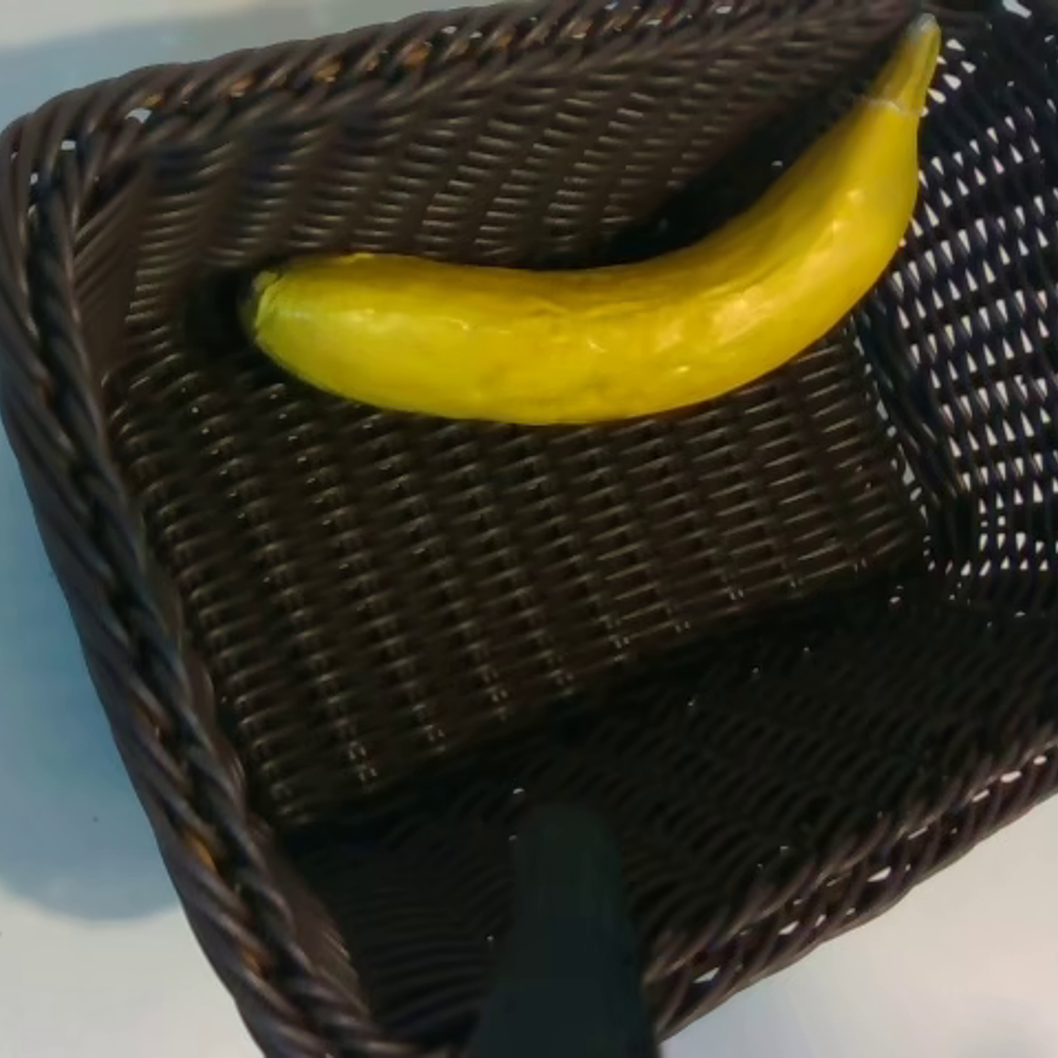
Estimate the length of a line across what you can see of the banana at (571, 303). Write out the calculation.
Real size ~ 14.4 cm
Endpoints: (336, 394), (918, 169)
Apparent size = sqrt((918 - 336)**2 + (394 - 169)**2) = 624 px
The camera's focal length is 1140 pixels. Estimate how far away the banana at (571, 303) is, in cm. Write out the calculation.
Distance from the camera = focal length * real size / apparent size = 1140 * 14.4 / 624 = 26.3 cm
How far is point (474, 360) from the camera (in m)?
0.248
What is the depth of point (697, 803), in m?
0.243
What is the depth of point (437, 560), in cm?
27.6
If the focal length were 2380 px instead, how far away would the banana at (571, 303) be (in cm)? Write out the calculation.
Distance from the camera = focal length * real size / apparent size = 2380 * 14.4 / 624 = 54.9 cm
